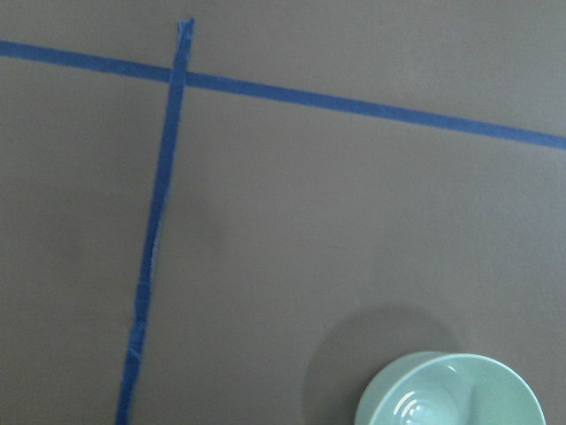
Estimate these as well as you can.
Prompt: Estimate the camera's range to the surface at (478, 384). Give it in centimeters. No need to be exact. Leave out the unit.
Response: 28

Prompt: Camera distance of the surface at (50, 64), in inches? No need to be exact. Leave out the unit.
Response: 10

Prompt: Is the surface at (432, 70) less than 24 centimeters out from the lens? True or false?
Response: False.

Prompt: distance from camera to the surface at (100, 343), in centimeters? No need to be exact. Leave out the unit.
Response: 25

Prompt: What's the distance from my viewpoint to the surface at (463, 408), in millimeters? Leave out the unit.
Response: 282

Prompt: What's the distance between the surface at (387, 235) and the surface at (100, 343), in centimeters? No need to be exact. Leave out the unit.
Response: 20

